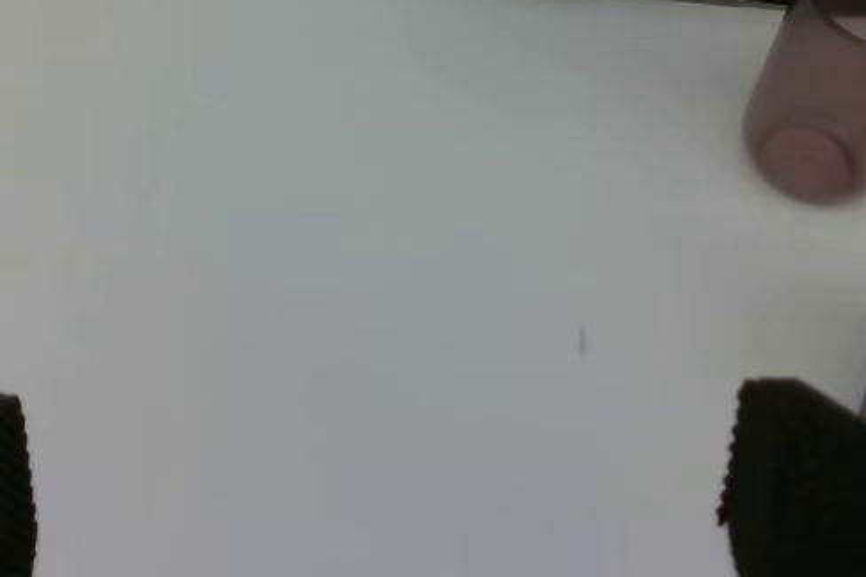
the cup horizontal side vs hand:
right
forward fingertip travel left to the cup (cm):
28.8
